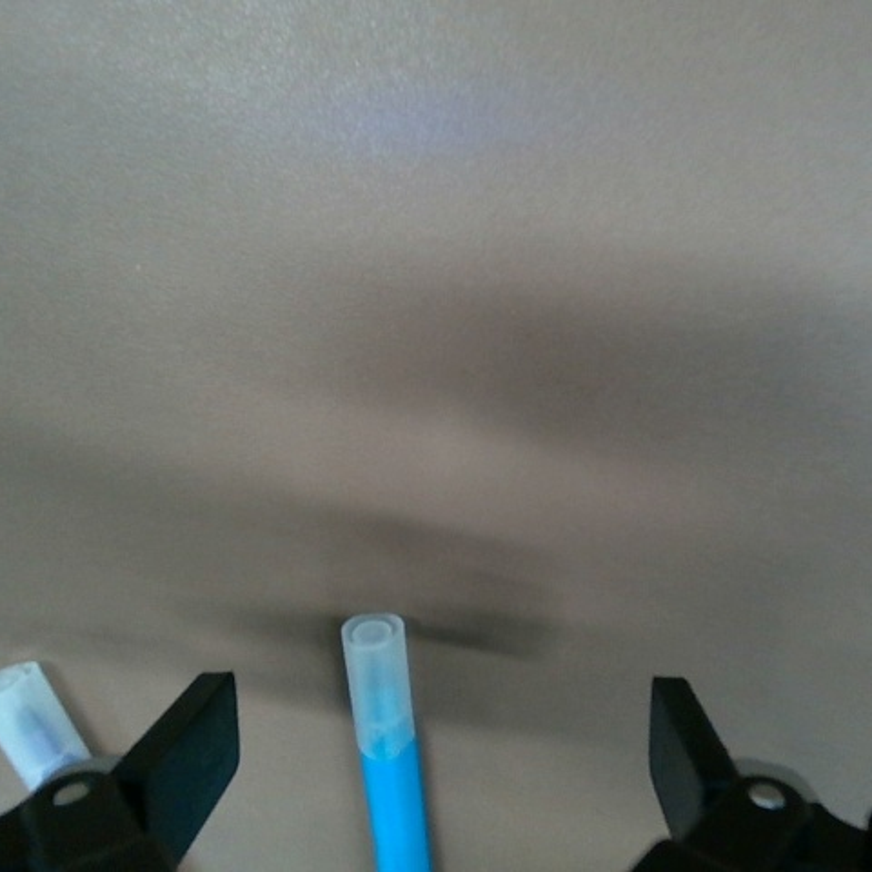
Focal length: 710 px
The marker at (371, 636) lies to the gripper's left.
The range from the camera to the marker at (371, 636) is 17 centimetres.
